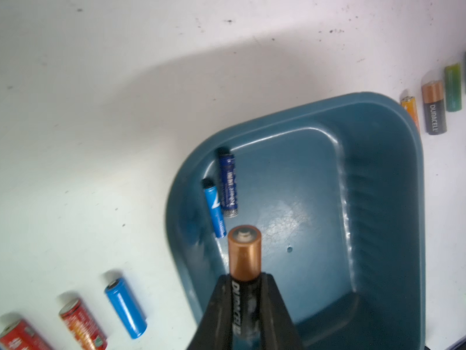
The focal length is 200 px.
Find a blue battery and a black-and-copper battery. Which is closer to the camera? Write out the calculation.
Blue battery: at (117, 290), depth ≈ 15.4 cm
Black-and-copper battery: at (245, 236), depth ≈ 8.1 cm
Compare the depths: 8.1 < 15.4
Answer: black-and-copper battery
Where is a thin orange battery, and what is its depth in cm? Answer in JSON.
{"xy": [408, 101], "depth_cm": 18.6}
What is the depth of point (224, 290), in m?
0.081
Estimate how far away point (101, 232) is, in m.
0.154
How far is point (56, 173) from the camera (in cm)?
13.9
